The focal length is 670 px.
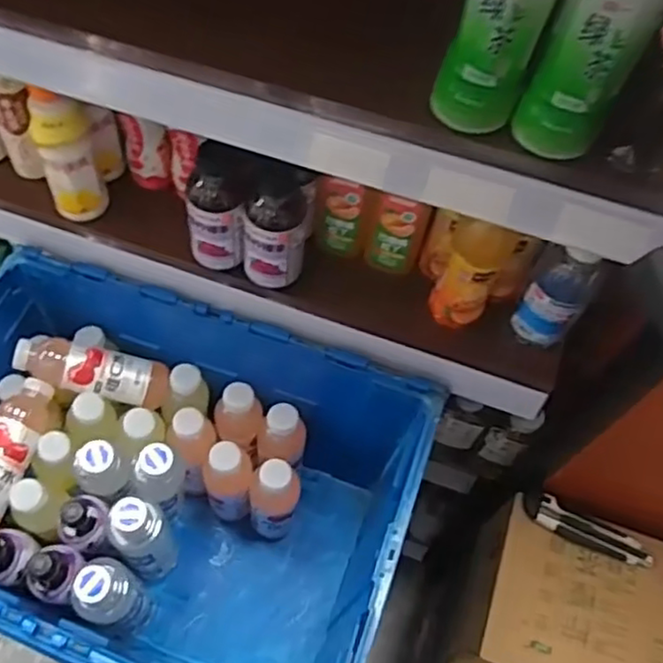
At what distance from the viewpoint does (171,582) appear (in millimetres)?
923

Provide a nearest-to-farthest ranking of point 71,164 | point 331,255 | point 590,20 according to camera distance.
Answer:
point 590,20 < point 71,164 < point 331,255

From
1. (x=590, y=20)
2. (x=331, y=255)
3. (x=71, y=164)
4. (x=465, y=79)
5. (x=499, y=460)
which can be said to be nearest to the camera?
(x=590, y=20)

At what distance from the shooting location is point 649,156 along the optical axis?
1.734 feet

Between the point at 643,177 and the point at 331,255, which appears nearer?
the point at 643,177

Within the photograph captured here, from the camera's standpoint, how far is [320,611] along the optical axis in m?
0.919

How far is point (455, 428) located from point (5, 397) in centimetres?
60.9

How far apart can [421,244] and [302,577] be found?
0.494 meters

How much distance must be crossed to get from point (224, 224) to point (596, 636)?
0.636 meters

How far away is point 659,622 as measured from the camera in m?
0.870

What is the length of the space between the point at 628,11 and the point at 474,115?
128mm

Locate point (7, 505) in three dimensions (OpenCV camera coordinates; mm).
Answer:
(-395, 212, 776)

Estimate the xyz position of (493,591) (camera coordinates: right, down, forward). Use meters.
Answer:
(0.192, 0.313, 0.812)

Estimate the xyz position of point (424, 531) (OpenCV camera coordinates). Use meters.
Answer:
(0.170, 0.373, 1.252)

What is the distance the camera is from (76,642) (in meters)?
0.611

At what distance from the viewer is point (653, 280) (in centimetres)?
44.3

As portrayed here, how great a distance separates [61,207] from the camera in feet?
2.726

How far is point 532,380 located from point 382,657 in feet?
2.490

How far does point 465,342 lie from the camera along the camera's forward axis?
84.0 centimetres

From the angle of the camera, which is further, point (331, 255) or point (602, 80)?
point (331, 255)

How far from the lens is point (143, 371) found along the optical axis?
867 millimetres

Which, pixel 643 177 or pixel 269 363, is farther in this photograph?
pixel 269 363

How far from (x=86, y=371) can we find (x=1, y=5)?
1.444ft
